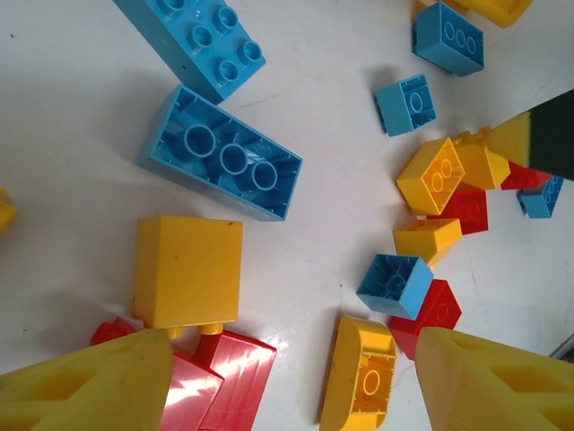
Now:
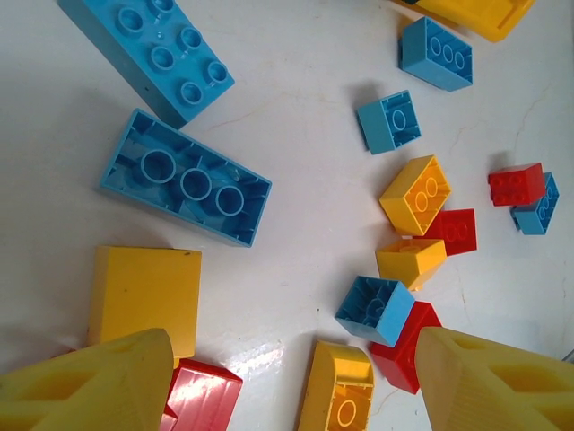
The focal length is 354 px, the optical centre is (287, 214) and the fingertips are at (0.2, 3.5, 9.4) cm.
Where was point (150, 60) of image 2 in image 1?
[190, 38]
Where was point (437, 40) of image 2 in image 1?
[450, 25]
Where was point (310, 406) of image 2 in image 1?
[336, 376]
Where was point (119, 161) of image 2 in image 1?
[163, 135]
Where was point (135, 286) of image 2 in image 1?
[185, 254]
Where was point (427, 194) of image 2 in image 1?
[442, 175]
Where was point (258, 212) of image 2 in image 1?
[290, 187]
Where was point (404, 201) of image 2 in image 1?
[422, 181]
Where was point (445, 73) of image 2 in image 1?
[458, 57]
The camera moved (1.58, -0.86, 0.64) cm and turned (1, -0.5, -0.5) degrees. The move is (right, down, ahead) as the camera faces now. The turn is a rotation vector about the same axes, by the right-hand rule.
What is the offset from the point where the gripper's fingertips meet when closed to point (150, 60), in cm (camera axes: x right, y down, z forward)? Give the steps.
In image 1: (190, 38)
Lens distortion: small
Corrected for the turn = (190, 38) rotated by (-1, 0.5, 0.5) degrees = (196, 45)
Disparity in x = 196 - 150 = 46 px
Pixels from centre = 196 - 287 = -91 px
Depth = (focal length × move right - pixels from centre × move ahead) / disparity = (354 × 1.58 - (-91) × 0.64) / 46 = (559.32 - (-58.24)) / 46 = 617.56 / 46 = 13.4 cm
Right of the camera = (x - centre x) × depth / focal length = (150 - 287) × 13.4 / 354 = -5.2 cm
Down from the camera = (y - centre y) × depth / focal length = (60 - 214) × 13.4 / 354 = -5.8 cm
Offset = (right, down, depth) - fingertips = (-5.2, -5.8, 13.4) - (0.2, 3.5, 9.4) = (-5.4, -9.3, 4.0) cm
Between the fingers? no
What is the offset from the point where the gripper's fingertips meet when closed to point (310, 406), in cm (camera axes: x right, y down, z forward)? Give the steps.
In image 1: (336, 376)
Lens distortion: small
Corrected for the turn = (336, 376) rotated by (-1, 0.5, 0.5) degrees = (338, 384)
Disparity in x = 338 - 310 = 28 px
Pixels from centre = 338 - 287 = 51 px
Depth = (focal length × move right - pixels from centre × move ahead) / disparity = (354 × 1.58 - 51 × 0.64) / 28 = (559.32 - 32.64) / 28 = 526.68 / 28 = 18.8 cm
Right of the camera = (x - centre x) × depth / focal length = (310 - 287) × 18.8 / 354 = 1.2 cm
Down from the camera = (y - centre y) × depth / focal length = (406 - 214) × 18.8 / 354 = 10.2 cm
Offset = (right, down, depth) - fingertips = (1.2, 10.2, 18.8) - (0.2, 3.5, 9.4) = (1.0, 6.7, 9.4) cm
Between the fingers? no
